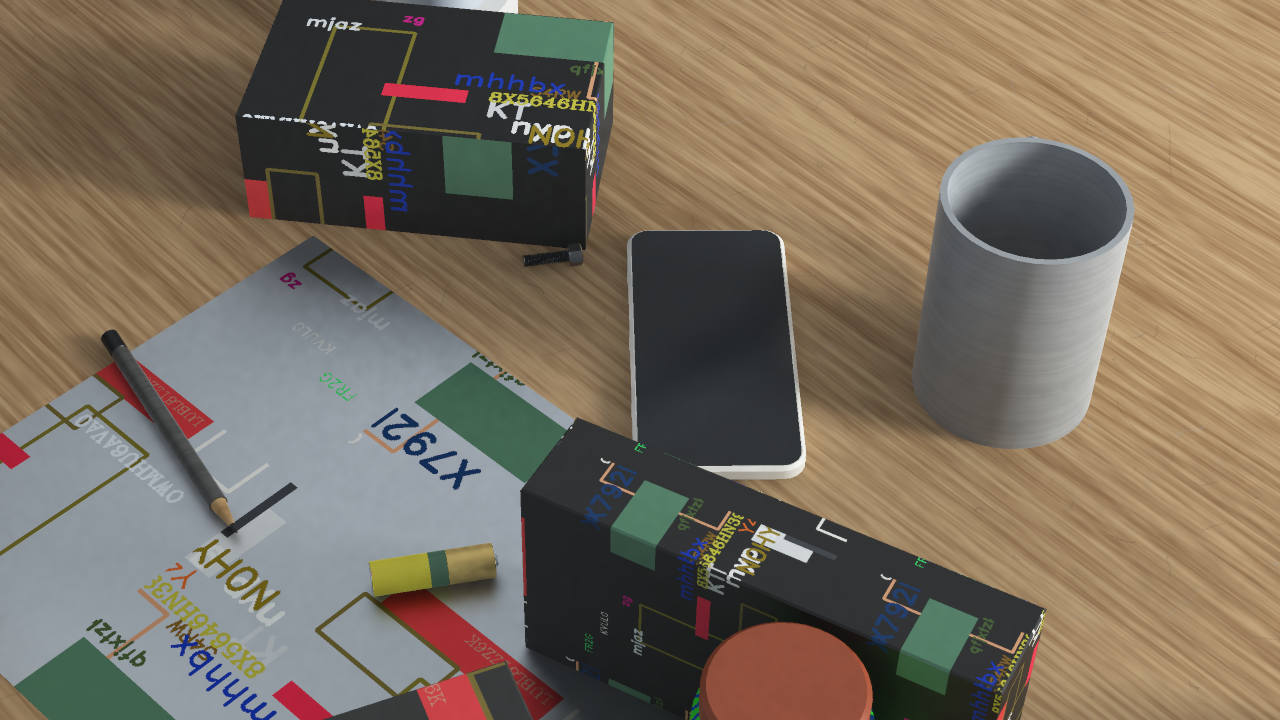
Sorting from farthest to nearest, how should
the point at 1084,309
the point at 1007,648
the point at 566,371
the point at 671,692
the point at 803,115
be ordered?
the point at 803,115
the point at 566,371
the point at 1084,309
the point at 671,692
the point at 1007,648

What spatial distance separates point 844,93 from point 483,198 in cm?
21.3

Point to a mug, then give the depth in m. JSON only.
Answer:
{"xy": [1014, 311], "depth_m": 0.880}

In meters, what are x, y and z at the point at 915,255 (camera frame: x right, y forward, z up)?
(0.130, 1.023, 0.049)

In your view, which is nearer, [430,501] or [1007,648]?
[1007,648]

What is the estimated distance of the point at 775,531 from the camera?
778 mm

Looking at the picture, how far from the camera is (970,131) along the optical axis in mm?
1089

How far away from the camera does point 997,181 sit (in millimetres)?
927

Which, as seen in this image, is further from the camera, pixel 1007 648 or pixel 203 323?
pixel 203 323

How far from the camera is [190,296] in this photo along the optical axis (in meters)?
0.995

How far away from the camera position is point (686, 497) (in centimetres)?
78.8

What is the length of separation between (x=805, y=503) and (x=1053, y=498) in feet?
0.345

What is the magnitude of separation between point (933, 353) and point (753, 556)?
19.4 cm

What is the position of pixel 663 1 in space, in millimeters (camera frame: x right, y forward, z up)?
(13, 1161, 192)

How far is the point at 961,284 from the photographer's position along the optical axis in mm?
887

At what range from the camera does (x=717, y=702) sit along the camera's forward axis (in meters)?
0.724

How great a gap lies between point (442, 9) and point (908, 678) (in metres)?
0.450

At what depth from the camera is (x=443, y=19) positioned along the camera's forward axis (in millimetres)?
1042
